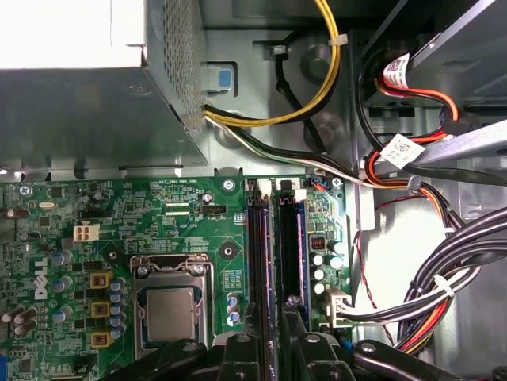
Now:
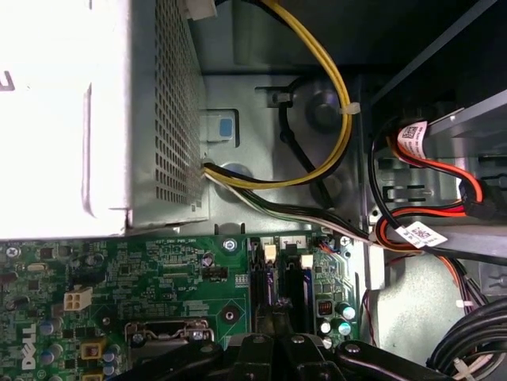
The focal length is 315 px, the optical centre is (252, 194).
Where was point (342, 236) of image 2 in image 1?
[334, 177]
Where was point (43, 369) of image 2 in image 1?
[54, 299]
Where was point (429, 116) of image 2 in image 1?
[412, 48]
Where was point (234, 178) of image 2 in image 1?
[233, 118]
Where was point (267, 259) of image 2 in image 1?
[263, 195]
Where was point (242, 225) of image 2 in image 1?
[240, 169]
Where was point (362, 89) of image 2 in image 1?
[353, 41]
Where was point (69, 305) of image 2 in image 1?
[78, 237]
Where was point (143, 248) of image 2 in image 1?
[147, 188]
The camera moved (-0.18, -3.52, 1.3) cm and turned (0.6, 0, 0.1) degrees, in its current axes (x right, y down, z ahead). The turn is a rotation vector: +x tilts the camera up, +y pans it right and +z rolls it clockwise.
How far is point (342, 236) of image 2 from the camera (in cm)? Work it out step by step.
Match in image 1: (334, 177)
Lens distortion: small
With the camera's turn undone = (334, 177) rotated by (-0.6, 0, -0.1) degrees = (334, 180)
Shift in y = 180 - 236 = -56 px
Pixels from centre = 180 - 194 = -14 px
Depth = (focal length · move down - pixels from centre · move ahead) / shift = (315 · (-3.52) - (-14) · 1.3) / (-56) = (-1108.8 - (-18.2)) / (-56) = -1090.6 / (-56) = 19.5 cm
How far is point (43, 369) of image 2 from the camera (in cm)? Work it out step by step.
Match in image 1: (54, 299)
Lens distortion: small
With the camera's turn undone = (54, 299) rotated by (-0.6, 0, -0.1) degrees = (53, 303)
Shift in y = 303 - 369 = -66 px
Pixels from centre = 303 - 194 = 109 px
Depth = (focal length · move down - pixels from centre · move ahead) / shift = (315 · (-3.52) - 109 · 1.3) / (-66) = (-1108.8 - 141.7) / (-66) = -1250.5 / (-66) = 18.9 cm
